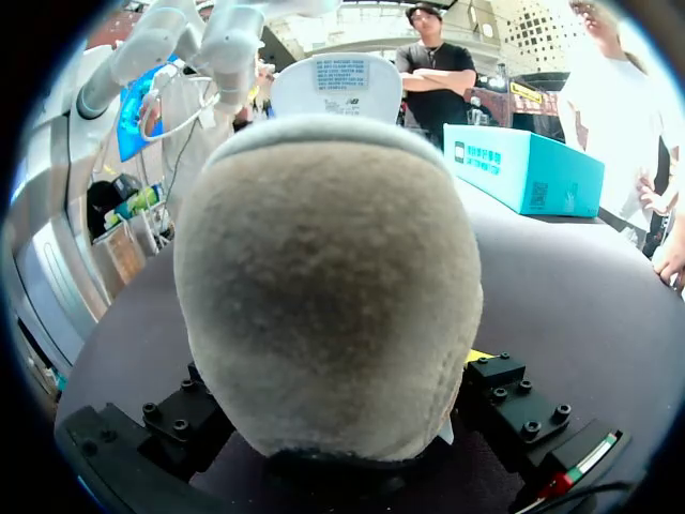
- Can you estimate how far the surface at (526, 241) is from the teal box at (518, 166)? A rough figure will do. Spell it out.
- one hundred forty-eight millimetres
- Is the teal box at (518, 166) farther from the camera than the surface at (242, 397), or is it the other way around?
- the teal box at (518, 166)
- Is the gap between the camera and the surface at (526, 241) smaller than 470 millimetres? True or false?
- true
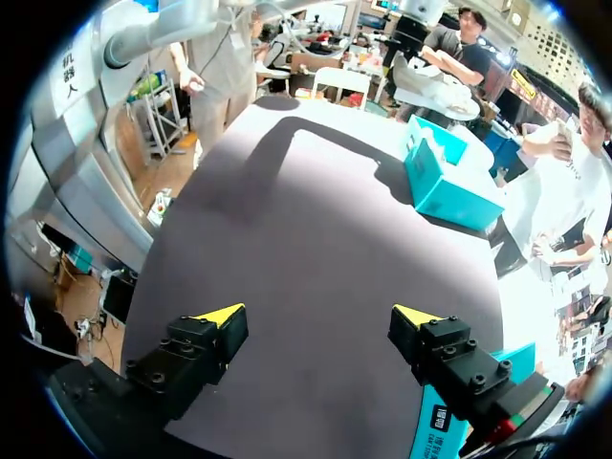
- Can you estimate how far the surface at (286, 132) is from the shoebox at (446, 185)? A rough figure will do. Spell it out.
- five hundred twenty-eight millimetres
- Is the surface at (286, 132) farther from the camera than the shoebox at (446, 185), or is it the other way around?
- the surface at (286, 132)
- Is the gap between the camera and the surface at (333, 295) smaller than 300 millimetres? True or false?
- false
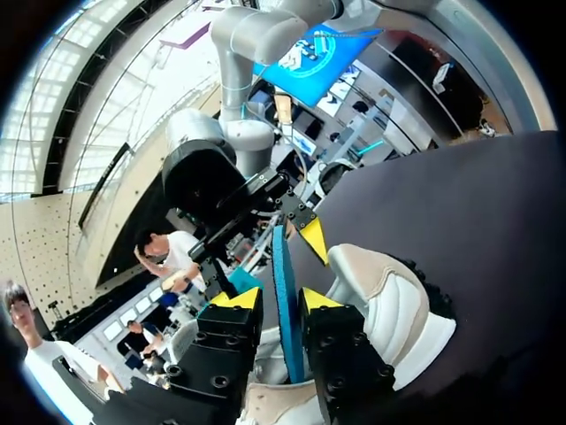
- Can you estimate how far the insole at (285, 302) is from the surface at (210, 104)? A rough figure will do. Spell it out.
- six thousand eighty millimetres
- Is the insole at (285, 302) farther from the camera than the surface at (200, 132), or is it the other way around?
- the surface at (200, 132)
- Is the gap between the camera and the surface at (136, 117) smaller than 8500 millimetres? True or false?
- true
